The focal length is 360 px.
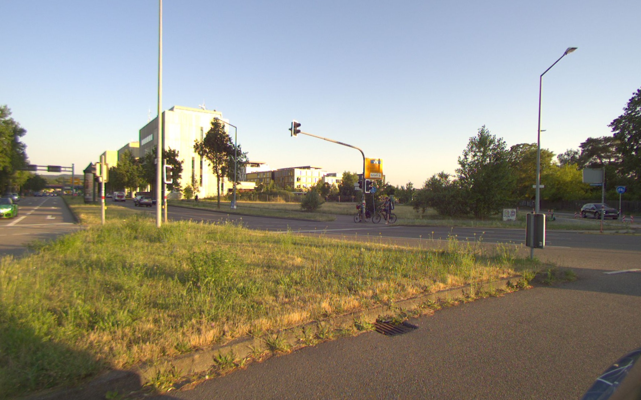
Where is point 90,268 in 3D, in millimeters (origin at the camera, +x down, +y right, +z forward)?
(1160, -4027, 6291)

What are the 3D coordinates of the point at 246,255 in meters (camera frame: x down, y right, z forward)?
(1.17, -1.62, 7.86)

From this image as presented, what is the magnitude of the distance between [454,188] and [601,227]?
34.6 feet

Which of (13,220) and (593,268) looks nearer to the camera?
(593,268)

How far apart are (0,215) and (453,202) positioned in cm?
3396

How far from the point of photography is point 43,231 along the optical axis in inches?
622

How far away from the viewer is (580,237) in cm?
1601

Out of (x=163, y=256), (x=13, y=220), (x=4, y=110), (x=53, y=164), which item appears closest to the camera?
(x=163, y=256)

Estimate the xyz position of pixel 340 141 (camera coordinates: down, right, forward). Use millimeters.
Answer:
(-3842, 1393, 24644)

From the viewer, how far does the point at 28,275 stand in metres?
5.26

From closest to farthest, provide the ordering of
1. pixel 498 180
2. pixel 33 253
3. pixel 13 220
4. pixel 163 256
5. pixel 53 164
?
pixel 163 256 < pixel 33 253 < pixel 13 220 < pixel 498 180 < pixel 53 164

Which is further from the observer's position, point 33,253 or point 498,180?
point 498,180

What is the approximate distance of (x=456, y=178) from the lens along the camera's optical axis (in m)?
31.2

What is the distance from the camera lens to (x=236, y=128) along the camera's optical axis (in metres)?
41.6

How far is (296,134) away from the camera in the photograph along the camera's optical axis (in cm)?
2189

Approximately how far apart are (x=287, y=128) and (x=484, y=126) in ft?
60.5

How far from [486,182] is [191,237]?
2636 cm

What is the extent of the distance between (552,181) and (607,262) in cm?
6922

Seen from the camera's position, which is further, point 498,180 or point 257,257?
point 498,180

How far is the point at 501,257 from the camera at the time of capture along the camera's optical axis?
760 centimetres

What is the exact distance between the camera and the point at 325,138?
78.1 ft

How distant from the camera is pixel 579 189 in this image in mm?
65051

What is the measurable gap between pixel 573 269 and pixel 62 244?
36.6 ft
